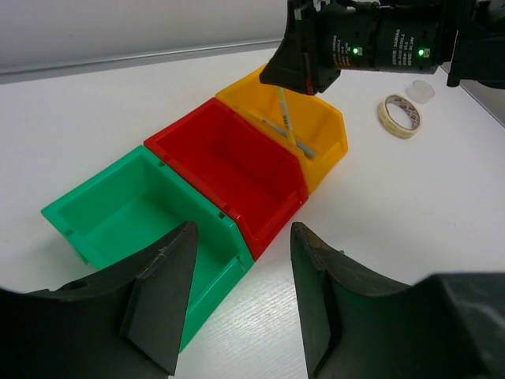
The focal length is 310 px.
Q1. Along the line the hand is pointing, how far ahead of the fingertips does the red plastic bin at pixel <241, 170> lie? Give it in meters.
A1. 0.223

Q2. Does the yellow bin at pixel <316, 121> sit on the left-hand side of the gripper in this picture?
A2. nope

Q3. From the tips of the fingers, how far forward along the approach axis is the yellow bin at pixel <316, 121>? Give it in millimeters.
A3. 294

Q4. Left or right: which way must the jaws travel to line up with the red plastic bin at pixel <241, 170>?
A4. left

